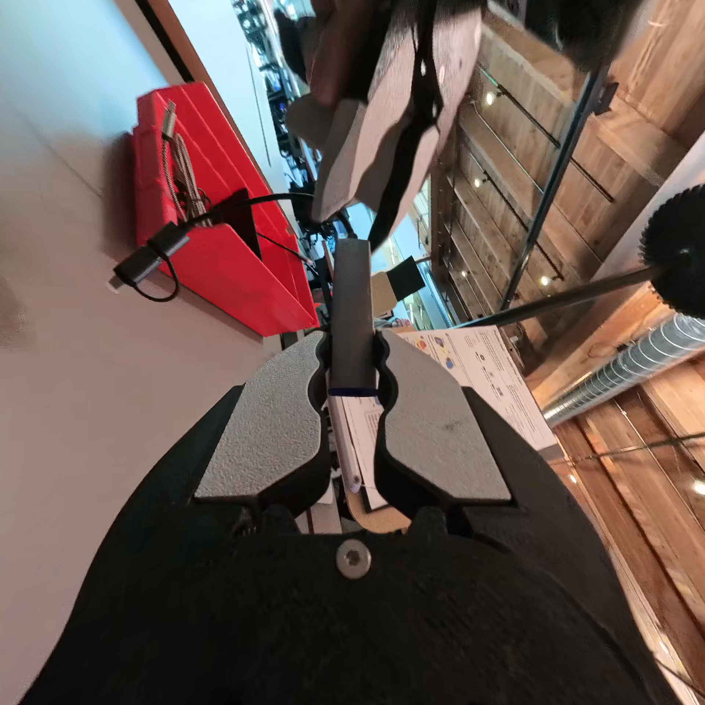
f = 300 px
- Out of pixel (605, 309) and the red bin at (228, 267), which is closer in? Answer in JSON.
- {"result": "red bin at (228, 267)"}
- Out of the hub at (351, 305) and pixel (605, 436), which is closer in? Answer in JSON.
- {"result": "hub at (351, 305)"}
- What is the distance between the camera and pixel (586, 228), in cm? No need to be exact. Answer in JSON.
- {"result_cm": 333}
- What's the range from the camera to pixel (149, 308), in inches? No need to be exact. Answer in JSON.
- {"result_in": 11}
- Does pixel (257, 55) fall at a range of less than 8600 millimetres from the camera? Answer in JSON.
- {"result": true}
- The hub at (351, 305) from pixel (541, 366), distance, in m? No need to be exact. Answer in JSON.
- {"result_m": 4.79}
